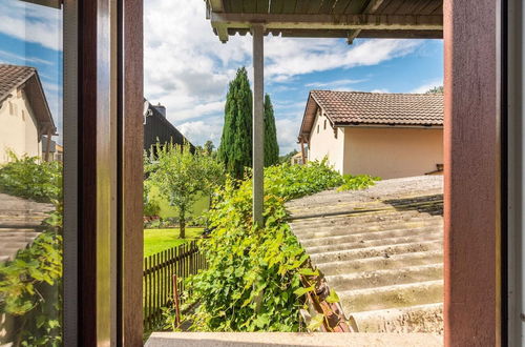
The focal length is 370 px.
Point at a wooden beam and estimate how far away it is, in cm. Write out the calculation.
Location: (329, 21)
Endpoints: (211, 21), (442, 23)
Apparent size = √((442 - 211)² + (23 - 21)²) = 231 px
Real size ≈ 283.1 cm
Distance = focal length × real size / apparent size = 370 × 283.1 / 231 = 453.5 cm
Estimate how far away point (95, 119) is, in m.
1.441
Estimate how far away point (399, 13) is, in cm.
459.2
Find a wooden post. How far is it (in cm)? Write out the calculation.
Location: (258, 123)
Endpoints: (258, 24), (258, 224)
Apparent size = 224 - 24 = 200 px
Real size ≈ 241.3 cm
Distance = focal length × real size / apparent size = 370 × 241.3 / 200 = 446.4 cm
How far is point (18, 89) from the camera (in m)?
1.327
